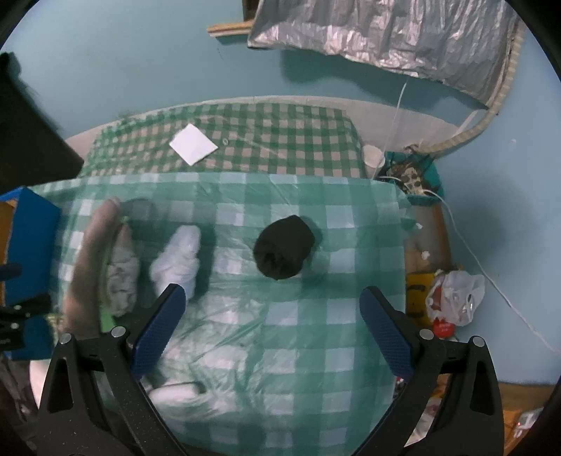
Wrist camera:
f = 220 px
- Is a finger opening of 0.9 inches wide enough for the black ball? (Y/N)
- N
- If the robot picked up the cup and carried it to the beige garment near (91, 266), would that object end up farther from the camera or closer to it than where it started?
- closer
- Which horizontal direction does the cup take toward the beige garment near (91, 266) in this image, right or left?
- left
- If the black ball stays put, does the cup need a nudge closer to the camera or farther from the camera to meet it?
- closer
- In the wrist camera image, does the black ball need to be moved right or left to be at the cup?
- right
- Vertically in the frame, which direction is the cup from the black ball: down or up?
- up
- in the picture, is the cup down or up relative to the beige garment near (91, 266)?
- up
